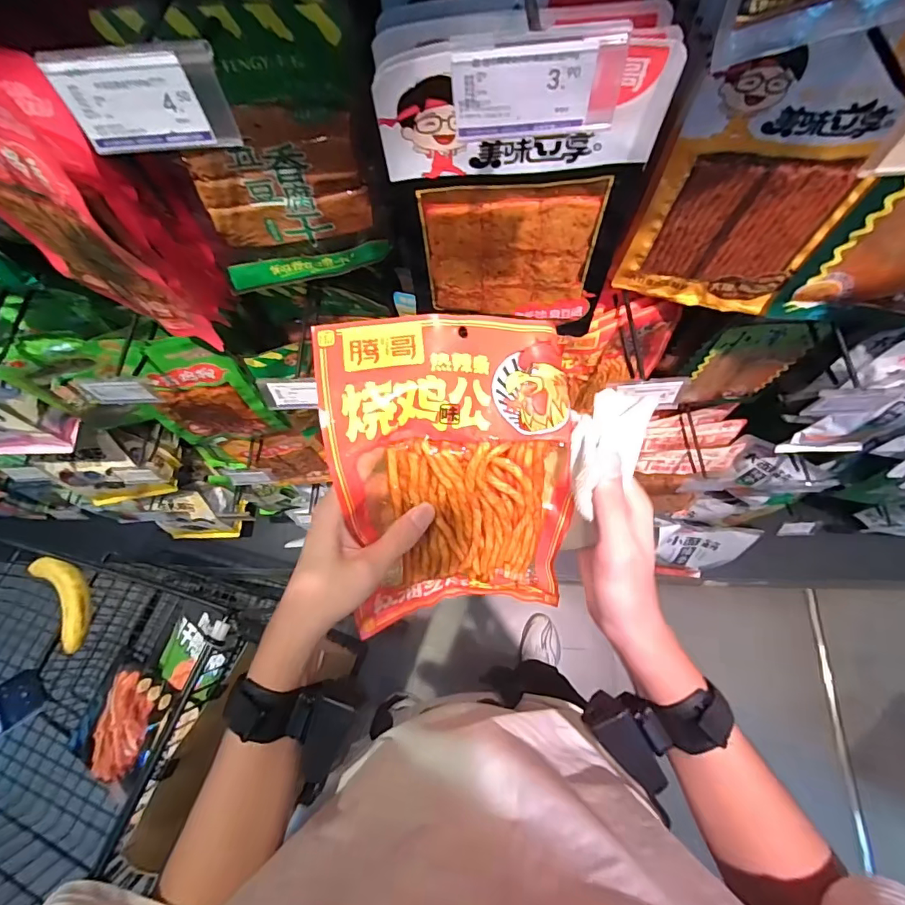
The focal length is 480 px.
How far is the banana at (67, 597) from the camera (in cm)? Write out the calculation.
Edge pixels: (39, 557), (78, 650)
True size ~ 17.9 cm
Size in the image = sqrt((78 - 39)**2 + (650 - 557)**2) = 101 px
Depth = focal length * true size / size in the image = 480 * 17.9 / 101 = 85.1 cm
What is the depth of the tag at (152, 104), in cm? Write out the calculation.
Edge pixels: (35, 57), (242, 145)
True size ~ 11.2 cm
Size in the image = sqrt((242 - 35)**2 + (145 - 57)**2) = 225 px
Depth = focal length * true size / size in the image = 480 * 11.2 / 225 = 23.9 cm
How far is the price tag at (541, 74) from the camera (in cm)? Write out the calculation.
Edge pixels: (452, 93), (622, 74)
True size ~ 8.2 cm
Size in the image = sqrt((622 - 452)**2 + (93 - 74)**2) = 171 px
Depth = focal length * true size / size in the image = 480 * 8.2 / 171 = 23.0 cm
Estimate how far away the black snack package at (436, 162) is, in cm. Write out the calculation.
Edge pixels: (372, 83), (678, 83)
True size ~ 23.9 cm
Size in the image = 678 - 372 = 306 px
Depth = focal length * true size / size in the image = 480 * 23.9 / 306 = 37.5 cm
